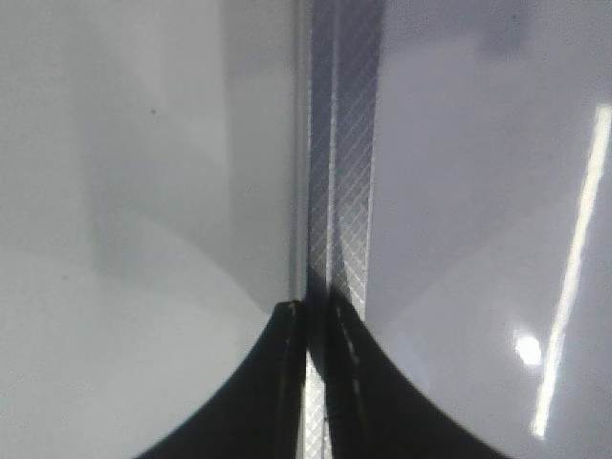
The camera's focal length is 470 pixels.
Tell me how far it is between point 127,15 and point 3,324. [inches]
4.2 inches
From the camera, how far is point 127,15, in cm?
12.6 centimeters
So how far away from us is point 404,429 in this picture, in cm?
6.8 centimeters
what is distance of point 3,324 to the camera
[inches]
6.0 inches
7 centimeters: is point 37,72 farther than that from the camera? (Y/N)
Y
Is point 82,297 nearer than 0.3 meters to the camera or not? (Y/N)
Y
